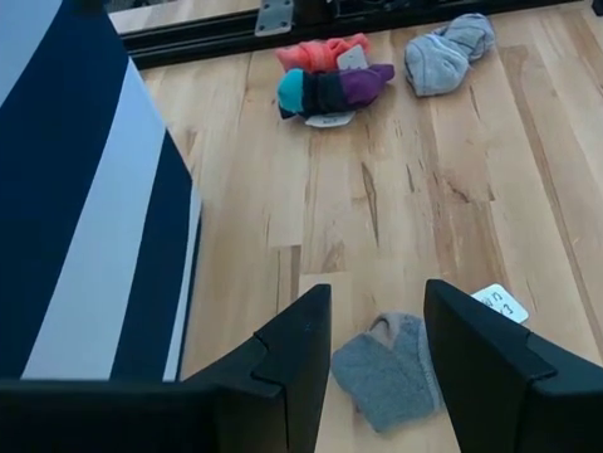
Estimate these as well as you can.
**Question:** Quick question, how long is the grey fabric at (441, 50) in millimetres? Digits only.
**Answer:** 116

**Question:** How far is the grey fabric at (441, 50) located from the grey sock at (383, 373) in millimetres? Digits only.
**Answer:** 363

